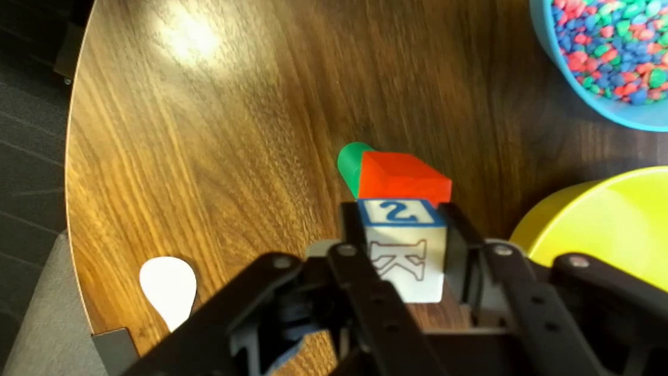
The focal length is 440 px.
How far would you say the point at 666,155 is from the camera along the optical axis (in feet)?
1.141

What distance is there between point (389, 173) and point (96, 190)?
208mm

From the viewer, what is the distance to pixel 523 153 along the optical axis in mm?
331

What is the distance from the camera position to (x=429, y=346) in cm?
8.2

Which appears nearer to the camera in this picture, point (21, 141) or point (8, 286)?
point (21, 141)

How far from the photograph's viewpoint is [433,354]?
0.080 meters

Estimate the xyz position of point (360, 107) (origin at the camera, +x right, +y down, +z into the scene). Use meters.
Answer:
(0.018, -0.055, 0.305)

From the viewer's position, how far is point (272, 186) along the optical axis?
312 mm

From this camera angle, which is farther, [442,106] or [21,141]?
[21,141]

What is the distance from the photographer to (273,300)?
4.21 inches

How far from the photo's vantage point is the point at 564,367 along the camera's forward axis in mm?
77

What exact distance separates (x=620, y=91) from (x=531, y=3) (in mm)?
79

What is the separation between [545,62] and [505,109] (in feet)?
0.135

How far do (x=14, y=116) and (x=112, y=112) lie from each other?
1235mm

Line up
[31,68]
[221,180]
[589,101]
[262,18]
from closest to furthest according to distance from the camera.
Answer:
[589,101] → [262,18] → [221,180] → [31,68]

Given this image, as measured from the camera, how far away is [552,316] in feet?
0.310

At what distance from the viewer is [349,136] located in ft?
1.015

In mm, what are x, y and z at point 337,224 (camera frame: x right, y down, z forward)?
(2, 27, 326)

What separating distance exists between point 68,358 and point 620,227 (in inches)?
44.55

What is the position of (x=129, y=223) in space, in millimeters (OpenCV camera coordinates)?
(-144, 25, 305)

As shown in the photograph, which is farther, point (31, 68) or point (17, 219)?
point (17, 219)

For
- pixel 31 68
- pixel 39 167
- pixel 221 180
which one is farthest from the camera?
pixel 39 167
